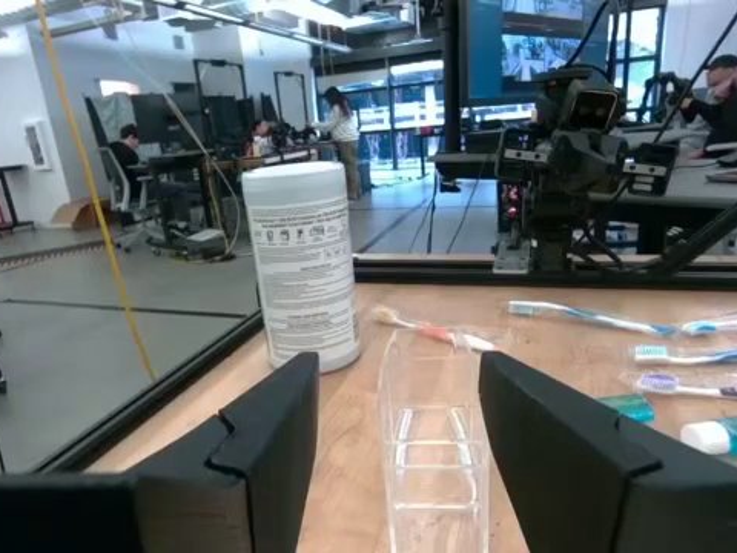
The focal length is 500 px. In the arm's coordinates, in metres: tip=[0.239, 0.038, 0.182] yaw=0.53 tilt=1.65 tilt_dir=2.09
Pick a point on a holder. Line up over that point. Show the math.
Holder: pixel (435, 460)
Where the gripper would land: below the image
Offset right in the image ≈ 0.037 m
Offset up in the image ≈ 0.227 m
Image right, in the arm's axes = (cos(yaw), sin(yaw)) = (cos(0.53), sin(0.53)) = (0.863, 0.506)
Image up, in the arm's axes = (-sin(yaw), cos(yaw)) = (-0.506, 0.863)
Move = offset right × image right + offset up × image up = 0.037 × (0.863, 0.506) + 0.227 × (-0.506, 0.863) = (-0.083, 0.215) m
New position = tip + move = (0.239, 0.038) + (-0.083, 0.215) = (0.156, 0.253) m
Distance to move = √((-0.083)² + 0.215²) = 0.230 m
Lined up already (within 0.02 m)? 0.230 ≥ 0.02, so no
